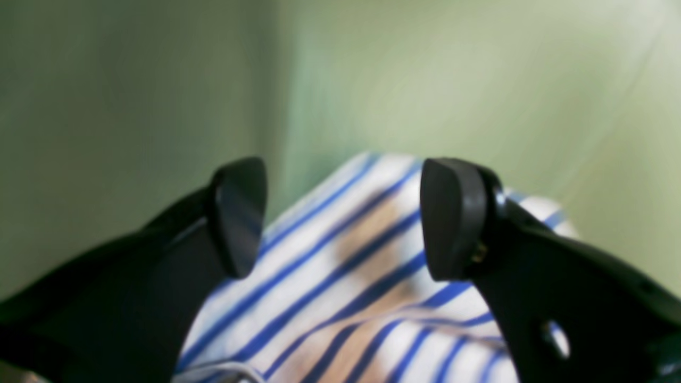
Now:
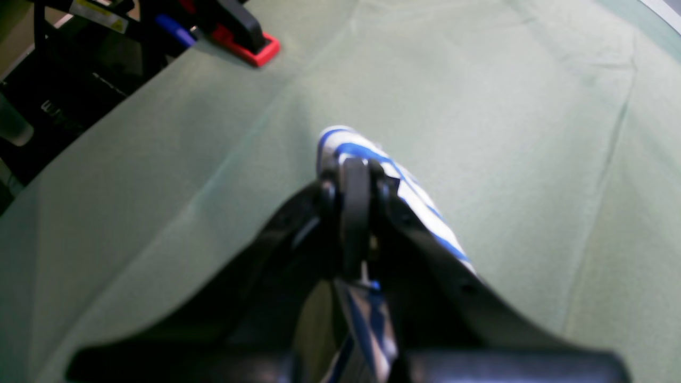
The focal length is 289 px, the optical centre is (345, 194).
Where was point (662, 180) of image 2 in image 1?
[673, 125]
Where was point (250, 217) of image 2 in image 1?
[160, 72]
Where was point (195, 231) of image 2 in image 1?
[74, 78]
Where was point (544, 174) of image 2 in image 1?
[555, 89]
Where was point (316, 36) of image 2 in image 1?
out of view
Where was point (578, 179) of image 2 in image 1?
[590, 104]
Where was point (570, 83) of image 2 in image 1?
out of view
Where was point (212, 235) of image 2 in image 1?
[100, 88]
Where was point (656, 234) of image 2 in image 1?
[641, 183]
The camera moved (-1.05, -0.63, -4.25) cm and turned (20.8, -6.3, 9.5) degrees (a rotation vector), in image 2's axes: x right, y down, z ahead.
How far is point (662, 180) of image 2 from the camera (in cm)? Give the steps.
Same point in image 1: (673, 125)
Lens distortion: too large to triangulate
Depth by eye ≈ 21.3 cm
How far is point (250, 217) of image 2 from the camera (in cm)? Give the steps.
Same point in image 1: (160, 72)
Lens distortion: small
Without the rotation = (160, 72) rotated by (-20.8, 6.3, -9.5) degrees = (204, 212)
Parallax in x = 204 - 250 = -46 px
Pixels from centre = 204 - 345 = -141 px
Depth = (focal length * move right - pixels from centre * move ahead) / parallax = (289 * (-1.05) - (-141) * (-4.25)) / (-46) = (-303.45 - 599.25) / (-46) = -902.7 / (-46) = 19.6 cm
